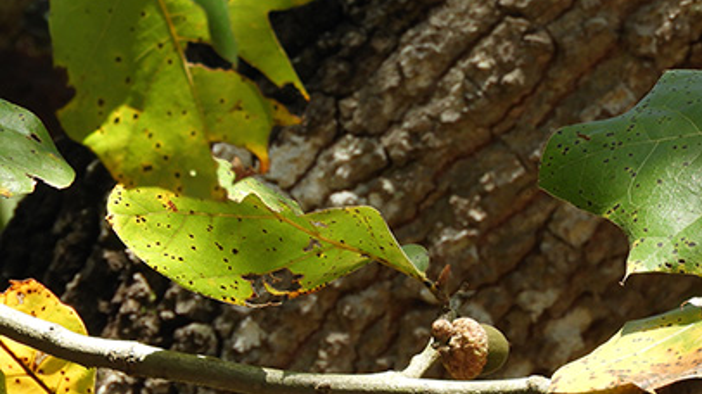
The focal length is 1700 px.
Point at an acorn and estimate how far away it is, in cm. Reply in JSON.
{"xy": [469, 348], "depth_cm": 33.1}
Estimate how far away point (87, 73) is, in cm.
37.0
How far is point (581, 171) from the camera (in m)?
0.334
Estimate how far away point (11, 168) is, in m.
0.345
